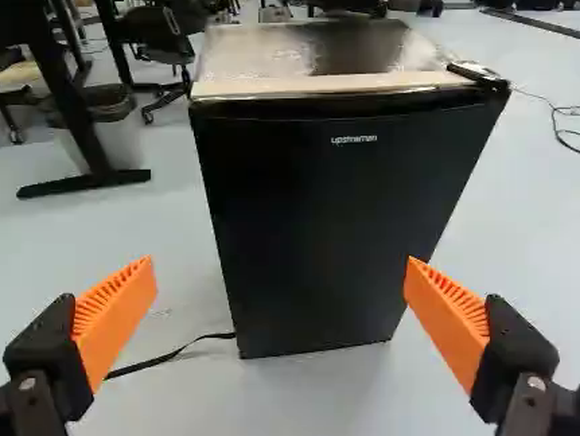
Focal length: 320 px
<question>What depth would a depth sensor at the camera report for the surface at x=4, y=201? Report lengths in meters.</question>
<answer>I'd estimate 1.41 metres.</answer>
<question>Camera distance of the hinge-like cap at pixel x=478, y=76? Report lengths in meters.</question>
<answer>Somewhere near 0.48 metres.</answer>
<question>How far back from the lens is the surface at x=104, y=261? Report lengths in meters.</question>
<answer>It's about 1.19 metres away.</answer>
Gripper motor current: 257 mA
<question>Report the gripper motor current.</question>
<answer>257 mA</answer>
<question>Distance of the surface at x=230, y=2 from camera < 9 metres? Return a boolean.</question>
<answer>true</answer>
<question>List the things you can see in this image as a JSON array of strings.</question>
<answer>["black mini fridge", "orange gripper fingers", "black cables", "trash bin with a liner", "wheeled office chair", "black desk legs", "pale floor"]</answer>
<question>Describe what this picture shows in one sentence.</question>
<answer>A black mini fridge stands on a pale floor in an office-like room, with a gripper's two orange ribbed fingers in front of it and desk legs, a wheeled chair and a trash bin behind.</answer>
